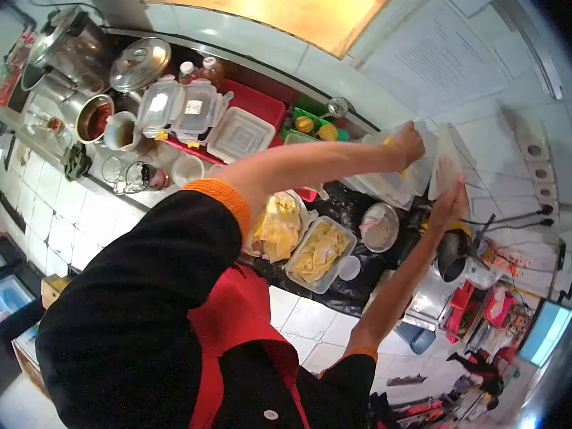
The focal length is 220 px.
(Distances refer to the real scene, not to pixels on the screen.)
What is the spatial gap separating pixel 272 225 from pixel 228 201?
1.540 ft

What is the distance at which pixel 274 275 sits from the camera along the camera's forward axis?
2.422ft

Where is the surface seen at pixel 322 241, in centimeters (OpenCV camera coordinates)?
(12.5, 9.1, 73.8)

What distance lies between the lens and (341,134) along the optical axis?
613mm

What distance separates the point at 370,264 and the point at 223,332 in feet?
2.402

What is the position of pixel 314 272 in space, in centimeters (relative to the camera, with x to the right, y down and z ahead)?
(10.1, 20.3, 74.6)

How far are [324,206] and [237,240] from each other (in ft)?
1.878

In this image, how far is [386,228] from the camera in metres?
0.817

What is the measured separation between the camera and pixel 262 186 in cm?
26.8

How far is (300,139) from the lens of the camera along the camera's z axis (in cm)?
59.6

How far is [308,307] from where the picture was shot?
1.753 metres

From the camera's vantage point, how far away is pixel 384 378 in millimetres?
2075

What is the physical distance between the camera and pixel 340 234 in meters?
0.778

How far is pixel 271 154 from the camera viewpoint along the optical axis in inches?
10.78

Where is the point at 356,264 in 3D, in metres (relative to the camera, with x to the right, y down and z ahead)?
(0.253, 0.177, 0.747)
